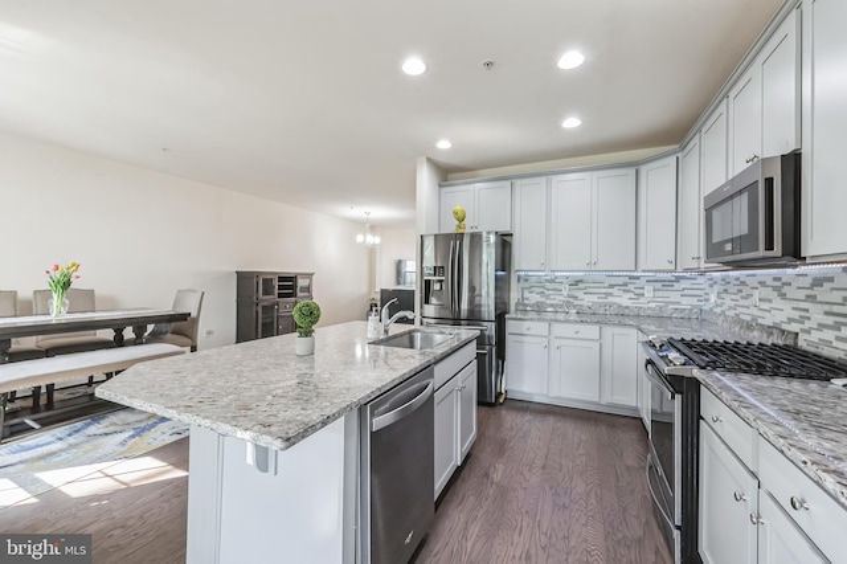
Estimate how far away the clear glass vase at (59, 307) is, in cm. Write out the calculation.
Edges: (54, 293), (54, 317)
Real size ≈ 22.3 cm
Size in the image = 317 - 293 = 24 px
Focal length ≈ 350 px
Depth = focal length · real size / size in the image = 350 · 22.3 / 24 = 325.2 cm
